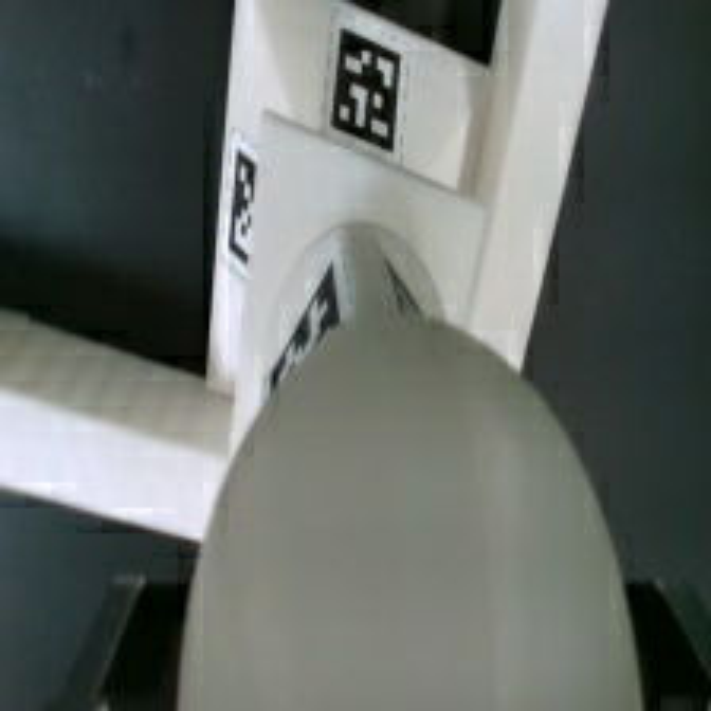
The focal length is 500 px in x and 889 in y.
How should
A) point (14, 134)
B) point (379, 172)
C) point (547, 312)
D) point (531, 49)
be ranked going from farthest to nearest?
point (547, 312)
point (14, 134)
point (531, 49)
point (379, 172)

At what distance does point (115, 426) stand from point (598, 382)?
0.602 ft

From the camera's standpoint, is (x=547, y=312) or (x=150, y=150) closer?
(x=150, y=150)

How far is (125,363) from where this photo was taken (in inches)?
7.24

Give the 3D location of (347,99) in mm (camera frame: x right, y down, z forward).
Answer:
(-4, -43, 154)

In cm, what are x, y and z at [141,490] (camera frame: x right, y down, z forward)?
(-7.3, 2.6, 16.9)

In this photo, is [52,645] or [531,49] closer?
[531,49]

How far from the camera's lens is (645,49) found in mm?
179

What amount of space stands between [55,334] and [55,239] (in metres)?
0.020

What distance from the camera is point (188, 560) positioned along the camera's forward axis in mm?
212

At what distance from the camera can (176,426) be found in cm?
17.1

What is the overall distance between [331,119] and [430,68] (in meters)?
0.034

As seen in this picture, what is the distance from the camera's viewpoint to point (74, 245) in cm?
17.8

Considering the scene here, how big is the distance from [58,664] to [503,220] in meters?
0.212

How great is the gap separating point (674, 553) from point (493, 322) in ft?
0.446

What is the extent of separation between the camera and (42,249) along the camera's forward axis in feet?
0.582

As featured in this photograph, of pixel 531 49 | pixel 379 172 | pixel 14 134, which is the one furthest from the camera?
pixel 14 134

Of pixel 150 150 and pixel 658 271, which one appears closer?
pixel 150 150

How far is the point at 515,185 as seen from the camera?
0.505ft

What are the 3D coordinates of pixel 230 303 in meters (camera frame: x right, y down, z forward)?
(-0.046, -0.009, 0.176)

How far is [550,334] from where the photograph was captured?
201 mm

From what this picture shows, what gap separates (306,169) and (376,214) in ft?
0.057

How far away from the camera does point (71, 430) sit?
162mm
